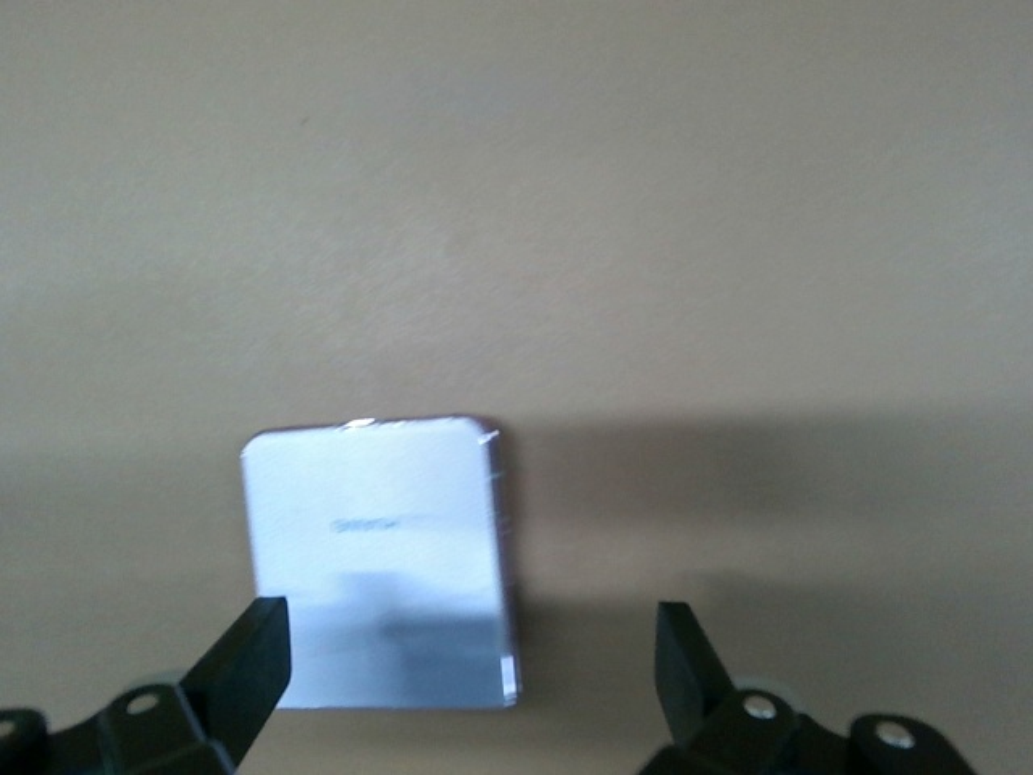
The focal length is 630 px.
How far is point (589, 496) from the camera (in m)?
0.190
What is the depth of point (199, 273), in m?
0.198
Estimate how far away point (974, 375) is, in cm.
17.8
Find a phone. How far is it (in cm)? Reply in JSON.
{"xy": [378, 523], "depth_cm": 17.8}
